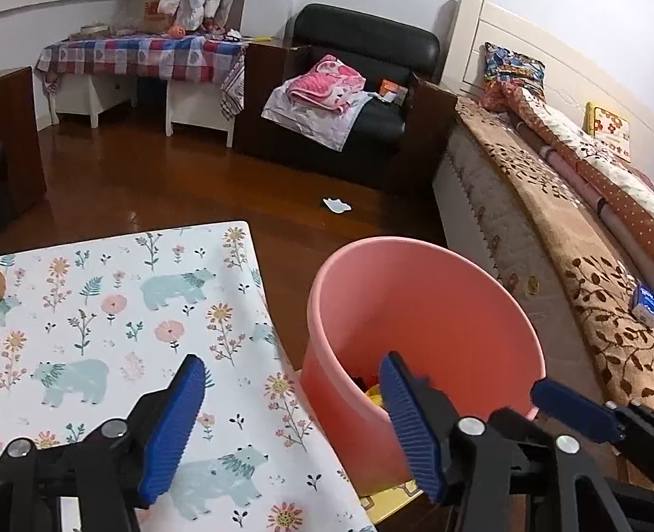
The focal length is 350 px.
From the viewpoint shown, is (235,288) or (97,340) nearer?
(97,340)

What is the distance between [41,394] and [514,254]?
0.836 meters

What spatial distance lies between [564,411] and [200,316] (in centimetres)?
26.2

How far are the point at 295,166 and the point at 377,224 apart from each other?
0.480m

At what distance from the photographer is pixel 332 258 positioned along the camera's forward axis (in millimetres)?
295

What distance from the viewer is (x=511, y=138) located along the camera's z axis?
1.087 m

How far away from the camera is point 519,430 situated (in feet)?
0.388

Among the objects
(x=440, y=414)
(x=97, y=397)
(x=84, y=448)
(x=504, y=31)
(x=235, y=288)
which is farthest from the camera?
(x=504, y=31)

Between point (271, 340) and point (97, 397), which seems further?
point (271, 340)

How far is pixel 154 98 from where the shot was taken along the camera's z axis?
1.852m

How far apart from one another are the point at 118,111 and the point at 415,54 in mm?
1803

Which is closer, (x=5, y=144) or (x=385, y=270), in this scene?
(x=385, y=270)

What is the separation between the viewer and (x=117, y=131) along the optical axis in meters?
1.571

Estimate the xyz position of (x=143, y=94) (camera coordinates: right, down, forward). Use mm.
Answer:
(-1157, -1119, 1836)

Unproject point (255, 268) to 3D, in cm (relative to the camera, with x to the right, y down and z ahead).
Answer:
(-6.6, 0.2, 32.1)

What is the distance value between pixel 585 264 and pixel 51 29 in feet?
8.225

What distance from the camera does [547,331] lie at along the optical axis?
20.66 inches

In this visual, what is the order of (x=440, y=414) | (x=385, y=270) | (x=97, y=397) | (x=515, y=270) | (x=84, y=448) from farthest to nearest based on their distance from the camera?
1. (x=515, y=270)
2. (x=385, y=270)
3. (x=97, y=397)
4. (x=440, y=414)
5. (x=84, y=448)

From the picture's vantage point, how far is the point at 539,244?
2.018 feet

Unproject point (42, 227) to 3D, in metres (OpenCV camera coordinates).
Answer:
(-0.991, -0.142, 0.924)

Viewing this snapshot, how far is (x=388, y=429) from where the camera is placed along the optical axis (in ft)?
0.639

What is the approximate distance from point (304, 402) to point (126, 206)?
1.190 m

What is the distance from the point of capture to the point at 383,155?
143.0 centimetres
